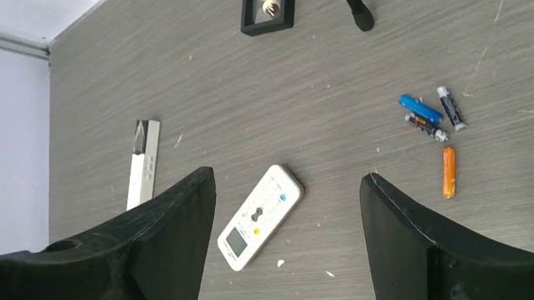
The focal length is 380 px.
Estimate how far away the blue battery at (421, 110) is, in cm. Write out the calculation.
Real span ≈ 4.1 cm
Edges: (401, 98), (440, 121)
Apparent span = √((440 − 401)² + (121 − 98)²) = 45 px
Distance from the camera = focal length × real span / apparent span = 380 × 4.1 / 45 = 34.6 cm
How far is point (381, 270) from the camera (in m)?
0.113
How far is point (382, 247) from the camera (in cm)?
11.1
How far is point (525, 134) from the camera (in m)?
0.306
